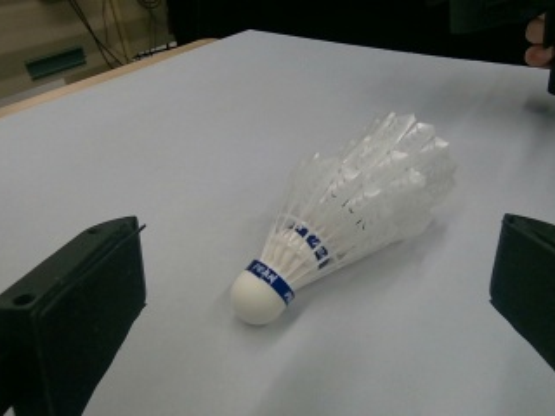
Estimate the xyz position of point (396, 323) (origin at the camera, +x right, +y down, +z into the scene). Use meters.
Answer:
(0.055, 0.054, 0.175)

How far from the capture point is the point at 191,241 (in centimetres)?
22.6

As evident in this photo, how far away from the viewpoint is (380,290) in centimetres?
19.0

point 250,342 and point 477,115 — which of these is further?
point 477,115

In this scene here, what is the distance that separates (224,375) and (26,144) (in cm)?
29.9

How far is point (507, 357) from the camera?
159 mm

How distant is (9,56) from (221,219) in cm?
139.9

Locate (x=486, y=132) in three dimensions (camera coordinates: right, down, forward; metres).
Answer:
(0.172, -0.062, 0.308)

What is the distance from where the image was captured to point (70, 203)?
0.864ft

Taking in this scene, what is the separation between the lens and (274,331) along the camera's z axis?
175 mm

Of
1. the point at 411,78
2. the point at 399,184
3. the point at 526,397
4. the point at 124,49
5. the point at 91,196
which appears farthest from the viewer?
the point at 124,49

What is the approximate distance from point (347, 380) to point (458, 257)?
9.6cm

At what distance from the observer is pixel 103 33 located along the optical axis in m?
1.44

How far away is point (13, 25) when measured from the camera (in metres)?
1.21

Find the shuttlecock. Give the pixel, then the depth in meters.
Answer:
[351, 217], 0.176 meters

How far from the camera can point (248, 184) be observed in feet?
0.89

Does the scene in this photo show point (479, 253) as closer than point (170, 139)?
Yes

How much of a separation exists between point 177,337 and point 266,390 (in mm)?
50
